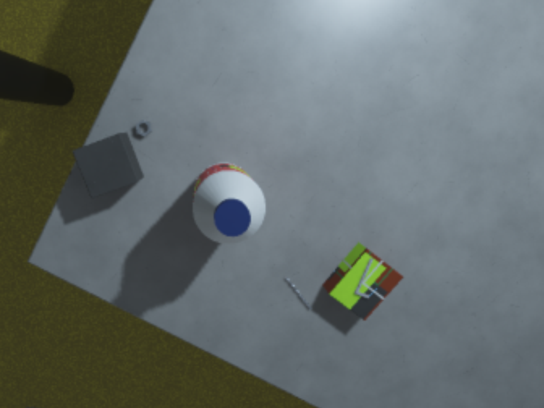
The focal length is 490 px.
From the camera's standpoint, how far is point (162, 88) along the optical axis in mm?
531

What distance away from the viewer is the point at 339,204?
0.581 meters

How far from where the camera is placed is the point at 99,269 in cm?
55.1

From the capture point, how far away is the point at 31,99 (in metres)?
1.017

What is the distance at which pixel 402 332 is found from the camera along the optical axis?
0.618 meters

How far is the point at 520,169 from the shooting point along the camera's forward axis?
0.605 metres

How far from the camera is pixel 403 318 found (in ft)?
2.018
